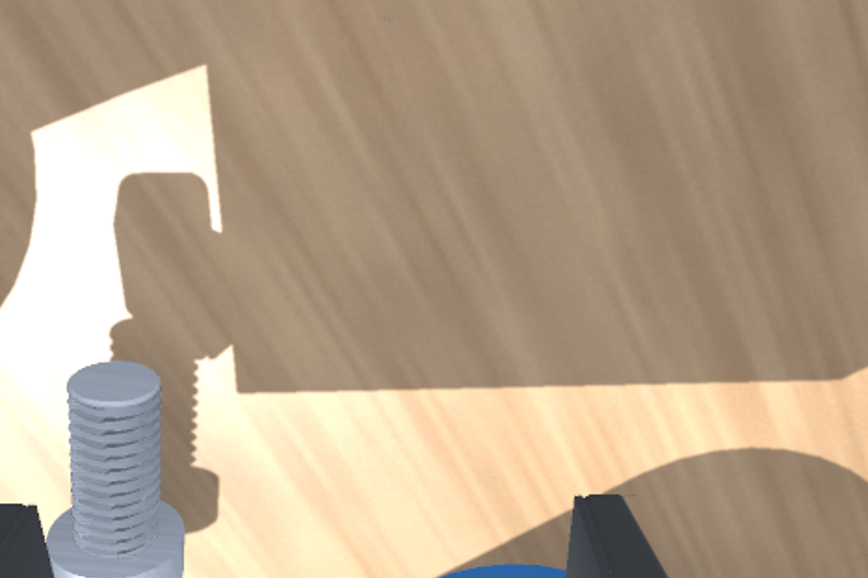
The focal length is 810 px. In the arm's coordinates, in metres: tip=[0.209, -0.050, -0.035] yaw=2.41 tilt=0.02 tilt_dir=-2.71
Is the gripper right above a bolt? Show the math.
Bolt: pixel (116, 499)
Where the gripper would land: (325, 387)
Offset right in the picture ≈ -0.037 m
Offset up in the picture ≈ -0.011 m
Picture right, in the arm's axes = (cos(yaw), sin(yaw)) = (cos(2.41), sin(2.41)) = (-0.744, 0.668)
Picture up, in the arm's axes = (-sin(yaw), cos(yaw)) = (-0.668, -0.744)
Move = offset right · picture right + offset up · picture up = -0.037 · (-0.744, 0.668) + (-0.011) · (-0.668, -0.744) = (0.035, -0.017) m
Target = tip + move = (0.209, -0.050) + (0.035, -0.017) = (0.244, -0.067) m
Distance to move = √(0.035² + (-0.017)²) = 0.039 m
Lined up (within 0.02 m)? 0.039 ≥ 0.02, so no
